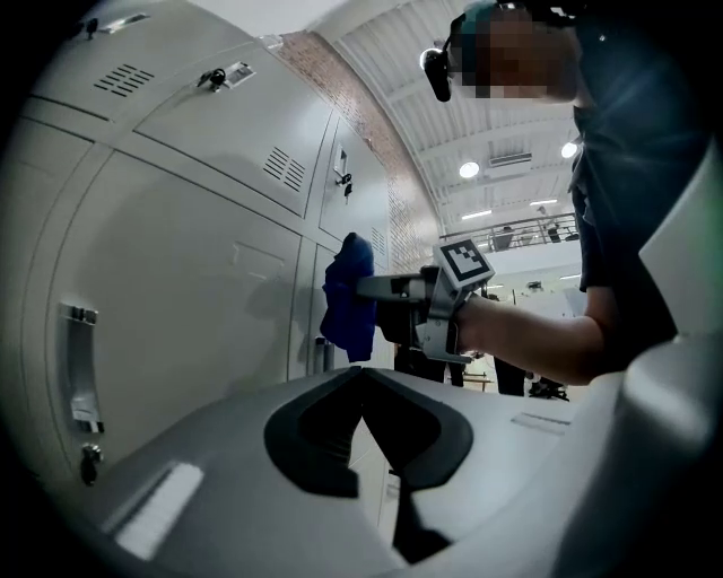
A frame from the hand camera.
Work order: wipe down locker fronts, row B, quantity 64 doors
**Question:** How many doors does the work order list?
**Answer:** The work order lists 64 doors.

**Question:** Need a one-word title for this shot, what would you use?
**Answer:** Lockers

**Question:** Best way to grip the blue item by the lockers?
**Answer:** Gently, pinching a fold

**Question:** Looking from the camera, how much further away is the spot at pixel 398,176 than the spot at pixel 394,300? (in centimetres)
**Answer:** 207.7

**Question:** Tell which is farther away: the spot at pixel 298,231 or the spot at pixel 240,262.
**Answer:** spot at pixel 298,231

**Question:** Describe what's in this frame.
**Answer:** A fisheye view shows a person in a dark top using a hand-held gripper with a square marker to hold a soft blue item beside a bank of grey metal lockers.

